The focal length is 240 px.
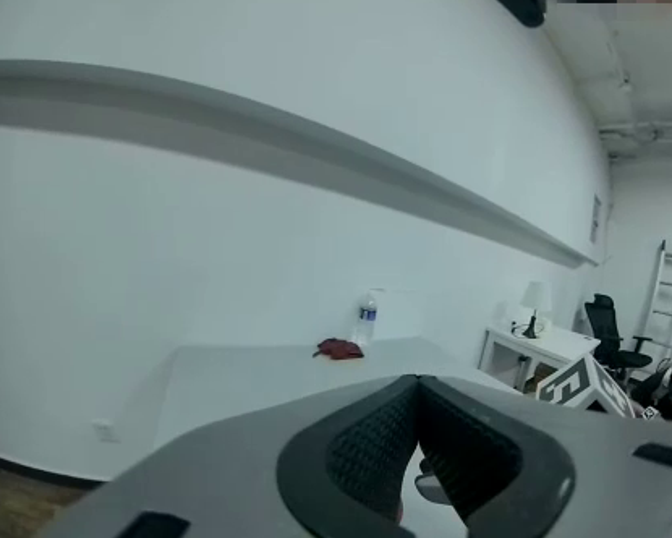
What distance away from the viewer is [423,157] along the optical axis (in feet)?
2.475

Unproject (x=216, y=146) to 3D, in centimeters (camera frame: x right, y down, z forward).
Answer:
(-35.6, -33.8, 66.0)

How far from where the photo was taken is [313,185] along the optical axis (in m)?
0.783

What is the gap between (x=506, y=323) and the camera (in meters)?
1.298

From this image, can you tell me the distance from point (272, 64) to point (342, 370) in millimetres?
881

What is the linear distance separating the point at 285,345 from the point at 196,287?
0.338m

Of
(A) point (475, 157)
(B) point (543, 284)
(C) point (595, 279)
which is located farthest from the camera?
(C) point (595, 279)

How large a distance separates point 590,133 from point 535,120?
1.424 meters

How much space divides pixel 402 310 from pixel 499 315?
0.774 meters

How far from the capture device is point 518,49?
33.46 inches

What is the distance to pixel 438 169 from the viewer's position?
782 millimetres

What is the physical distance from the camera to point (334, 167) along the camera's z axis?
79.3 cm

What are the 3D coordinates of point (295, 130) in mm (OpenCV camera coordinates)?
(-136, -405, 686)

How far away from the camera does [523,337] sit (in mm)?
1054

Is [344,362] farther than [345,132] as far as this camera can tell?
Yes

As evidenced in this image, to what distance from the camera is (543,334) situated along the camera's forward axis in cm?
110.0

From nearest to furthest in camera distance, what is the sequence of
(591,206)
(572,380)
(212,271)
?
1. (572,380)
2. (212,271)
3. (591,206)

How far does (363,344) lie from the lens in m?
0.927

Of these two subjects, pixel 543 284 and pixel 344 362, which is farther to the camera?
pixel 543 284

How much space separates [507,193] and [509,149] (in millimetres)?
230

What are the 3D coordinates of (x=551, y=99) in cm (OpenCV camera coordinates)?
(138.4, -119.8, 102.3)

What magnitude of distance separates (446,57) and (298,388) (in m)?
1.259

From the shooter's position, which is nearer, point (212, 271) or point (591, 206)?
point (212, 271)
